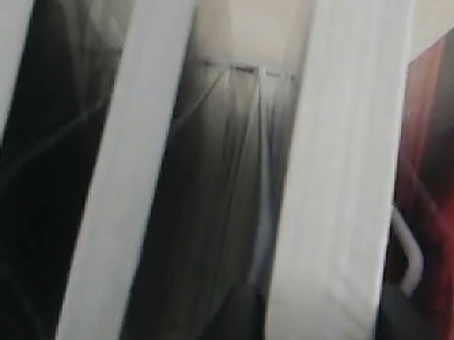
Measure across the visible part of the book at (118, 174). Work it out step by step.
Physical span ≈ 1.1 cm
Edge pixels: (94, 169), (153, 183)
Span in the image = √((153 - 94)² + (183 - 169)²) = 61 px
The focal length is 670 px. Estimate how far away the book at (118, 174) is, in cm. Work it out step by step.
Distance = focal length × physical span / span in the image = 670 × 1.1 / 61 = 12.1 cm
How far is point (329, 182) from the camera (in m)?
0.098
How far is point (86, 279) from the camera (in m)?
0.116
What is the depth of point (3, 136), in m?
0.121
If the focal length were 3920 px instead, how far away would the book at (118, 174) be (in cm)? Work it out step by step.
Distance = focal length × physical span / span in the image = 3920 × 1.1 / 61 = 70.7 cm
